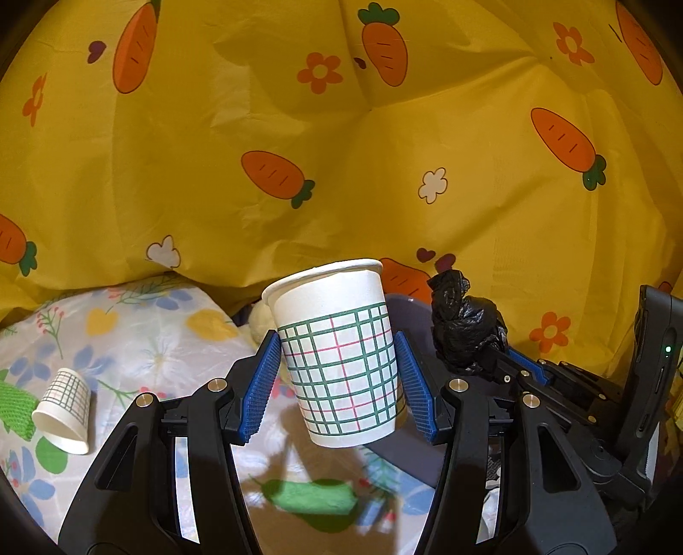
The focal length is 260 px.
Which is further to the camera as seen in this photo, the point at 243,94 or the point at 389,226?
the point at 389,226

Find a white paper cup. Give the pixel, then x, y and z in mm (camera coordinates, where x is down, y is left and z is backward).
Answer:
(337, 354), at (31, 0, -95)

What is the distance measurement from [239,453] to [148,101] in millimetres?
422

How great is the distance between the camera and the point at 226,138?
0.376 metres

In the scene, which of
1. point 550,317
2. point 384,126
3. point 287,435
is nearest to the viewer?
point 287,435

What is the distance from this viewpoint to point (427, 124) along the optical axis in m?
0.413

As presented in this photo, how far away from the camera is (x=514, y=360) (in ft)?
0.477

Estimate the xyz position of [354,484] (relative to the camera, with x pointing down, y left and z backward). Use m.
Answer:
(0.196, -0.015, -0.181)

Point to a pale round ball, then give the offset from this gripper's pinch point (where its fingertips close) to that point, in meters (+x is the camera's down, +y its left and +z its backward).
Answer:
(261, 320), offset (0.046, 0.128, -0.285)

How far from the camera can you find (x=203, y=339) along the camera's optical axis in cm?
30.2

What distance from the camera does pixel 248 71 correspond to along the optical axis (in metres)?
0.331

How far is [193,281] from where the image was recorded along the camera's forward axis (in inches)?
16.25

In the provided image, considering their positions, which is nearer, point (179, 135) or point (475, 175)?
point (179, 135)

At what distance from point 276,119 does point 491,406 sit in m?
0.491

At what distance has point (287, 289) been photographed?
102 millimetres

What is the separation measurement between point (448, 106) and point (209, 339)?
543 millimetres

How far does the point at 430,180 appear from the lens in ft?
1.422

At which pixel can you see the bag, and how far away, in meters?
(465, 329), 0.162 meters

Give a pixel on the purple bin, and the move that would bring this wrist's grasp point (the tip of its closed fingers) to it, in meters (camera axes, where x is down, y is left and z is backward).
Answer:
(410, 308), offset (0.022, -0.115, -0.270)

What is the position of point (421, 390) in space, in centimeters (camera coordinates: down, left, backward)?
(3.9, -2.7, -7.7)

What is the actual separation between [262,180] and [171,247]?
21.0cm
